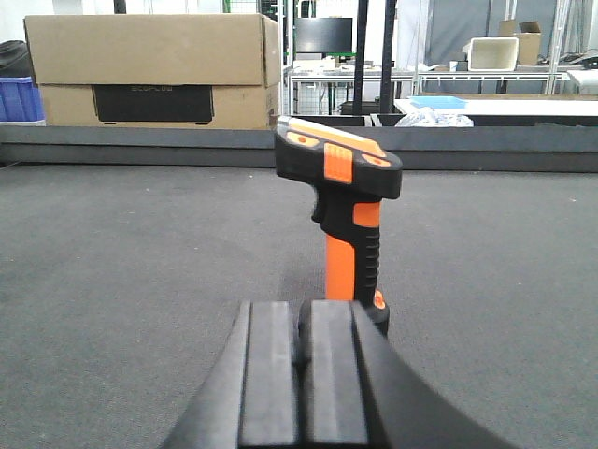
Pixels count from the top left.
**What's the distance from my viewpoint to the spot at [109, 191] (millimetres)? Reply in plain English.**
808 millimetres.

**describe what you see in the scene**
a black and orange handheld device that looks like a barcode scanner stands upright on a dark grey surface, with a dark gripper pointing toward it from the bottom of the view. in the background there's a large cardboard box on the left, plus a monitor and a table with assorted items on it.

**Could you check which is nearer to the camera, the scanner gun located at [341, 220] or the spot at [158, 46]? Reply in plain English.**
The scanner gun located at [341, 220] is nearer.

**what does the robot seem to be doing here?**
probably reaching for the handheld device

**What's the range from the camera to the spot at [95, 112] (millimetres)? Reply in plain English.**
I'd estimate 978 millimetres.

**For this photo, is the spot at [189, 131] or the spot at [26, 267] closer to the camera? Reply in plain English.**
The spot at [26, 267] is nearer the lens.

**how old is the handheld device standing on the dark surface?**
i can't tell its age from a photo.

